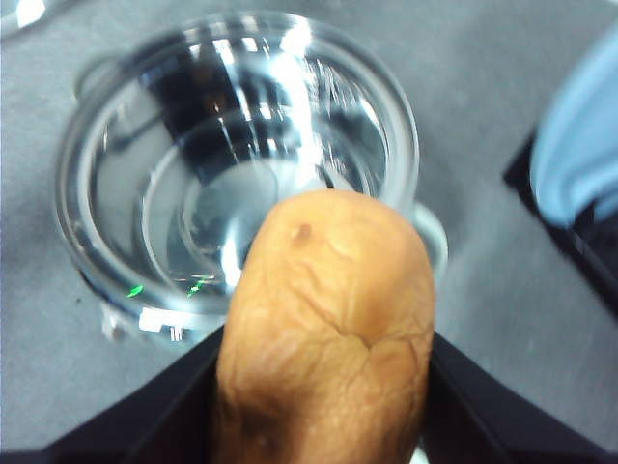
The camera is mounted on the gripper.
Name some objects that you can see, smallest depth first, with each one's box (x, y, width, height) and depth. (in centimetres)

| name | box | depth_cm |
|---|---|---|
| light blue object | [530, 23, 88, 205] | 35.6 |
| black object | [504, 131, 114, 179] | 36.9 |

